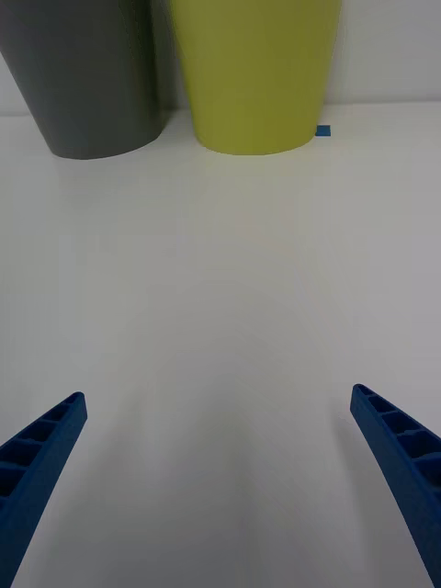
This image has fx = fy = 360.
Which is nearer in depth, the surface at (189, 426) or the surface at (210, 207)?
the surface at (189, 426)

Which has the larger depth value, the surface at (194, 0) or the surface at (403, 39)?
the surface at (403, 39)

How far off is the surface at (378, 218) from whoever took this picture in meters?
about 0.308 metres

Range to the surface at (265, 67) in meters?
about 0.348 metres

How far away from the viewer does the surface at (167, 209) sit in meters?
about 0.343 metres

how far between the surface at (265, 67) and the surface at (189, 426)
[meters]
about 0.339 metres

